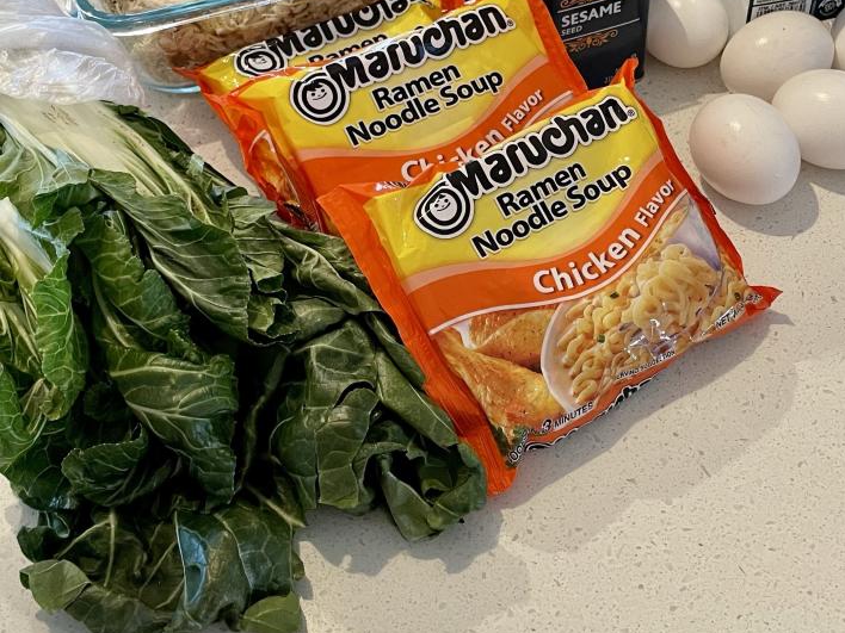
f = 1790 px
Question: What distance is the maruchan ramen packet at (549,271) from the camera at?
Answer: 25.0 inches

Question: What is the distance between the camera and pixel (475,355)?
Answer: 24.4 inches

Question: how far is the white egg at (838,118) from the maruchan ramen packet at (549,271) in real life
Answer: 5.8 inches

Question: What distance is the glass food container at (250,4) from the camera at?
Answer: 27.9 inches

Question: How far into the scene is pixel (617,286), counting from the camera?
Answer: 25.1 inches

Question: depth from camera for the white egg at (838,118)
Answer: 28.0 inches

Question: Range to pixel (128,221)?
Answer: 23.8 inches

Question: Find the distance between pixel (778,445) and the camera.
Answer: 25.1 inches

